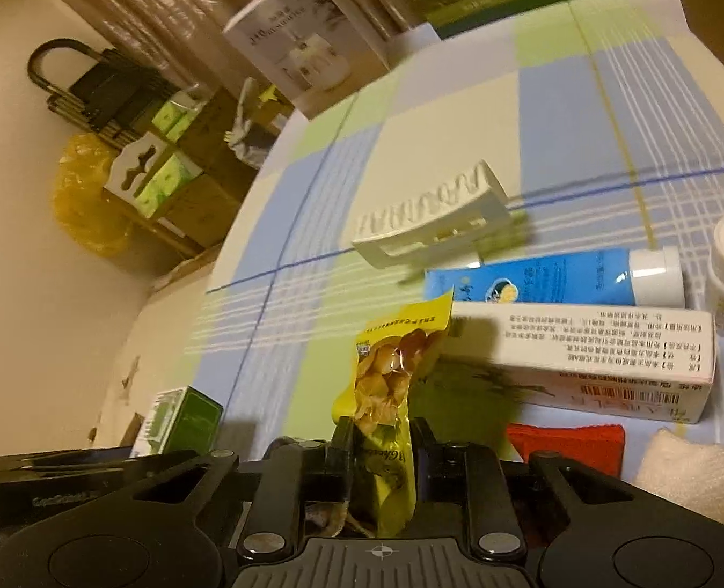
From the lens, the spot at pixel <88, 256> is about 133.7 cm away.
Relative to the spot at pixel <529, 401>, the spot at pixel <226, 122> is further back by 98.2 cm.
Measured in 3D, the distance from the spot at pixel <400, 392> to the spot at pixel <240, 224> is 39.7 cm.
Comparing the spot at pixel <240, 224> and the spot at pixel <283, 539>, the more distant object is the spot at pixel <240, 224>.
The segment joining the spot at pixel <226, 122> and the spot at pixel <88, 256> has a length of 79.1 cm.
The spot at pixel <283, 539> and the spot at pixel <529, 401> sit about 13.1 cm from each other.
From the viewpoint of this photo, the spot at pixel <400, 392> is 12.1 cm away.
